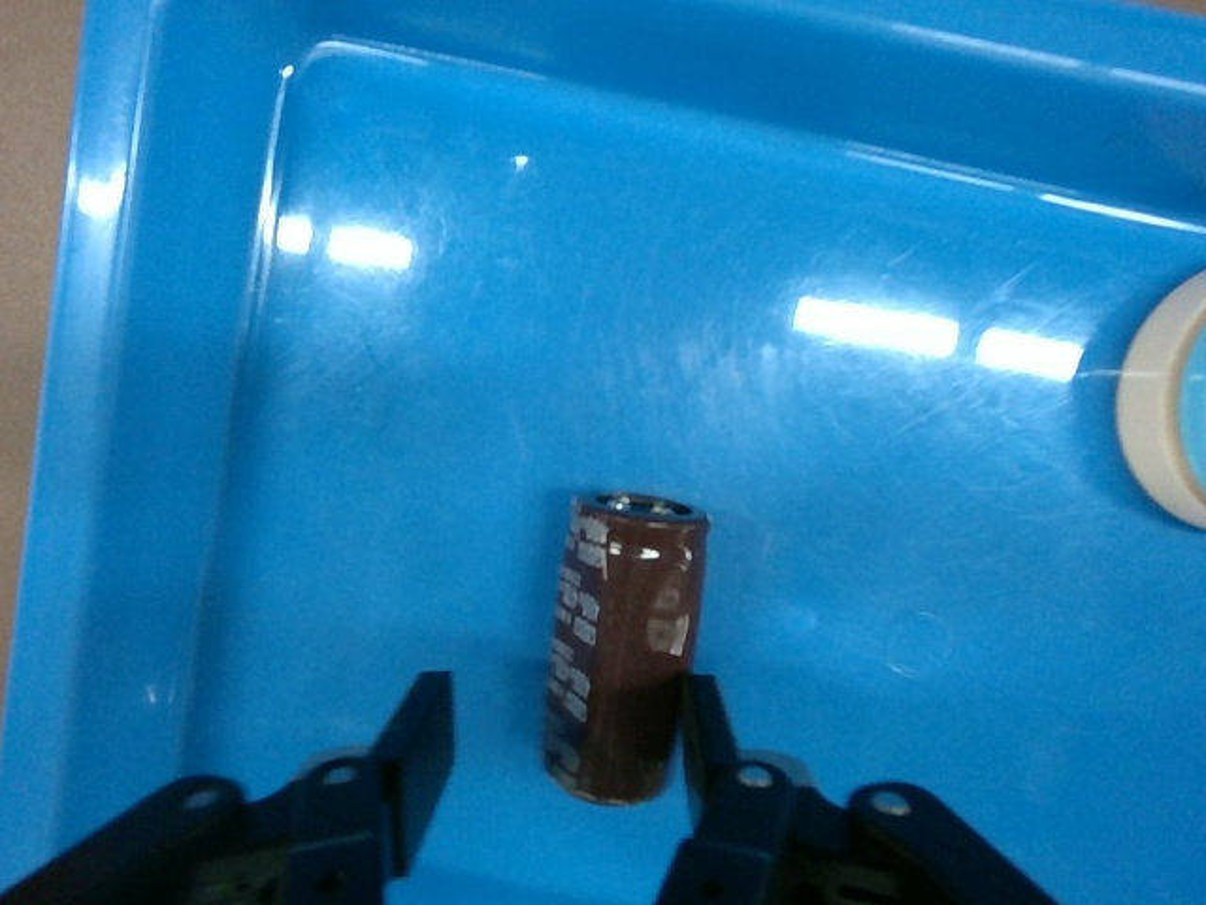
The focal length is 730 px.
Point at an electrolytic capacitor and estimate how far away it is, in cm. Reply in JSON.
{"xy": [624, 645], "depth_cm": 14.9}
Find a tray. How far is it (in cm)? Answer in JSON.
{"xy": [170, 378], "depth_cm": 15.1}
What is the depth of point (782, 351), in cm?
16.6
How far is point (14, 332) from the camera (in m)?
0.171
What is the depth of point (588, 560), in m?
0.152
